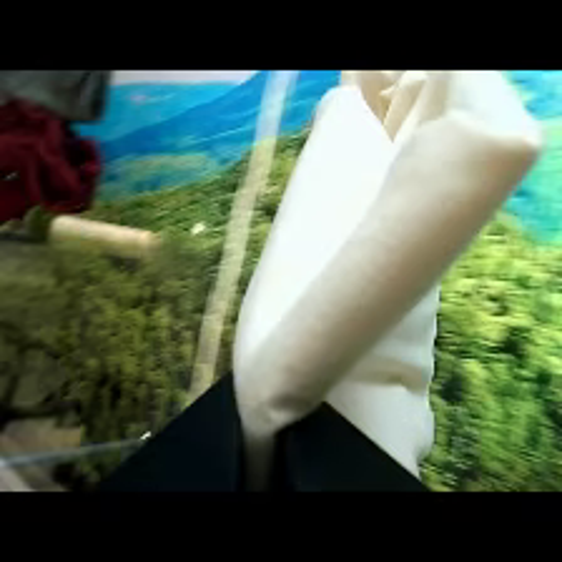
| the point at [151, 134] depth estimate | 0.62 m |
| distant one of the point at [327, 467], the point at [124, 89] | the point at [124, 89] |
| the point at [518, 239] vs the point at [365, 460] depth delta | 0.25 m |
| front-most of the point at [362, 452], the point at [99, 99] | the point at [362, 452] |
